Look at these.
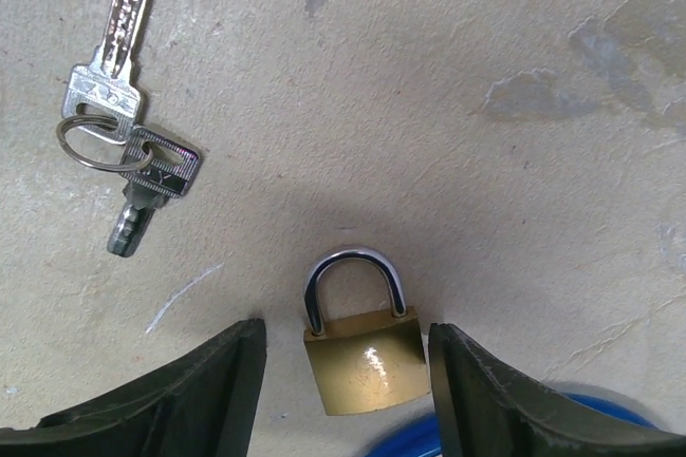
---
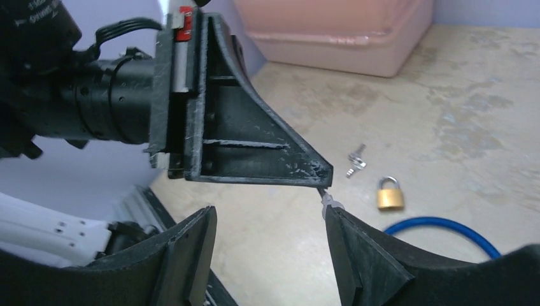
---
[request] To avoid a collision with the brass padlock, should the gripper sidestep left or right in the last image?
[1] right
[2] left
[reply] 2
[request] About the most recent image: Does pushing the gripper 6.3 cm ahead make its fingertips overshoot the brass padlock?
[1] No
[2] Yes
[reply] 1
